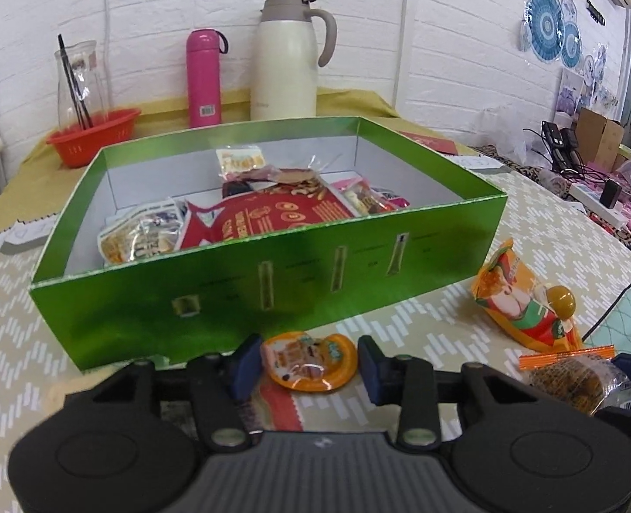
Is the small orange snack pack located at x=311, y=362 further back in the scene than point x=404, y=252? no
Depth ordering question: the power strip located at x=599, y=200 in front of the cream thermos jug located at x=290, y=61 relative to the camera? no
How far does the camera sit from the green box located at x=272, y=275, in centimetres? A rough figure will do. 15
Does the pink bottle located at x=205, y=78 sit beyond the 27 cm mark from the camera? yes
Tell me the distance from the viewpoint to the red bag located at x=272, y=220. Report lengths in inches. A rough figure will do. 8
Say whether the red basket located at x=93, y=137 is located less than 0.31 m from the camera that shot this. no
